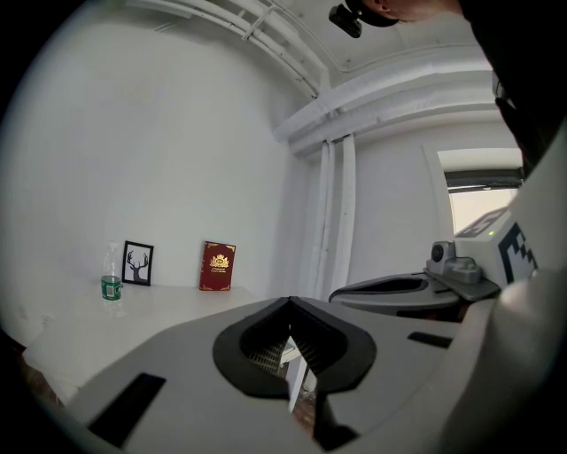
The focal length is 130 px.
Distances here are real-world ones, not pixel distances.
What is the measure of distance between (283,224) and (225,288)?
62.7 cm

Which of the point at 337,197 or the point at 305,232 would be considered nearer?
the point at 337,197

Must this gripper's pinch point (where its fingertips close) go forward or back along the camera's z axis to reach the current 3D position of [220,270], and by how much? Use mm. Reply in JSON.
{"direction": "forward", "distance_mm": 583}

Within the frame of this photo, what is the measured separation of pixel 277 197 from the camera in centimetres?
105.0

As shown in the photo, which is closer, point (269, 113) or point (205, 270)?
point (205, 270)

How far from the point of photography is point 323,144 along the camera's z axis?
1.006 metres

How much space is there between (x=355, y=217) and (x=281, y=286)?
79.8 centimetres

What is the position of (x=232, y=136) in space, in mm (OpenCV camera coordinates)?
(-366, -627, 789)

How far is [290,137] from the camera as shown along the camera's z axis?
1.139 metres

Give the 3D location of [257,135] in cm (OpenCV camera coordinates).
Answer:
(-22.1, -72.7, 92.2)

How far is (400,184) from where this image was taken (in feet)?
2.375

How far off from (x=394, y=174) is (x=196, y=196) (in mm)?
1296

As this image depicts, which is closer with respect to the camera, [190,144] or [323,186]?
[190,144]

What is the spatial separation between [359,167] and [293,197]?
615mm

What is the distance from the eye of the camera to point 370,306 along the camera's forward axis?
0.082 meters

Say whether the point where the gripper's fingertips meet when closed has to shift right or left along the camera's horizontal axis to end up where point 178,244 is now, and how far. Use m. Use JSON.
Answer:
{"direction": "left", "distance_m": 0.569}

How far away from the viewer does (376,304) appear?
3.11 inches

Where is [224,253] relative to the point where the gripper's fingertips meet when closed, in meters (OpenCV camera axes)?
(-0.355, 0.094, 0.608)

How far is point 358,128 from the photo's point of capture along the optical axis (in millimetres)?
748

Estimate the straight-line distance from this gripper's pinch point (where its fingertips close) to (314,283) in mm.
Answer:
802

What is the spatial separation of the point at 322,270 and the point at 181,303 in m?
0.767

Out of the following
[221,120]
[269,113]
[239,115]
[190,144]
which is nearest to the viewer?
[190,144]

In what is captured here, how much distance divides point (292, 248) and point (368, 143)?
1132 millimetres

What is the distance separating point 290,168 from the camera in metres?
1.149

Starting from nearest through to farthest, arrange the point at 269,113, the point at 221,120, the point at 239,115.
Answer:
the point at 221,120, the point at 239,115, the point at 269,113

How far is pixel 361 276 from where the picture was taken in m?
0.820

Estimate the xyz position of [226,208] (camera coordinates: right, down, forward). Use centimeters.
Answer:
(-36.3, -11.4, 77.8)
